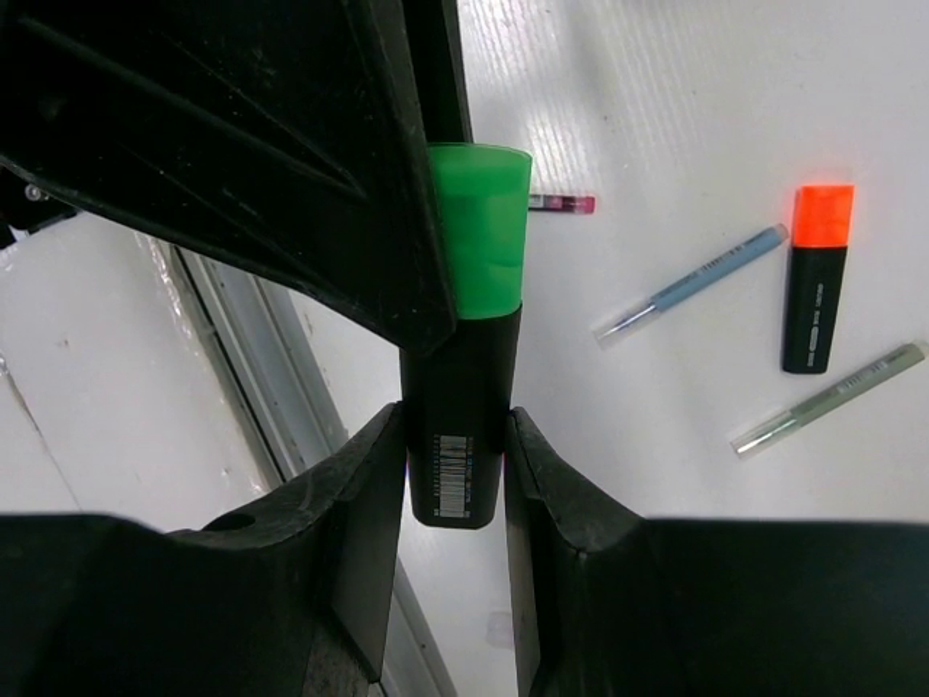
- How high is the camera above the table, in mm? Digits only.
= 338
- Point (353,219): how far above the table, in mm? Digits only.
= 243
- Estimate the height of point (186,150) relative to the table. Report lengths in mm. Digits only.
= 249
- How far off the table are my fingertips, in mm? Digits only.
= 199
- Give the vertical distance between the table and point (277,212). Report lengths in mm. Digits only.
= 244
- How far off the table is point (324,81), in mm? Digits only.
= 253
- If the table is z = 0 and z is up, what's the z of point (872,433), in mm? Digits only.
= 0
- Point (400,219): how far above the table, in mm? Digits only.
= 243
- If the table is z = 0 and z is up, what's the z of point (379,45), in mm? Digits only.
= 257
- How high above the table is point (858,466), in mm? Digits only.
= 0
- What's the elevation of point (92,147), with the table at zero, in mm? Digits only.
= 253
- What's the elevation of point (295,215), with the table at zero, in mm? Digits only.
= 244
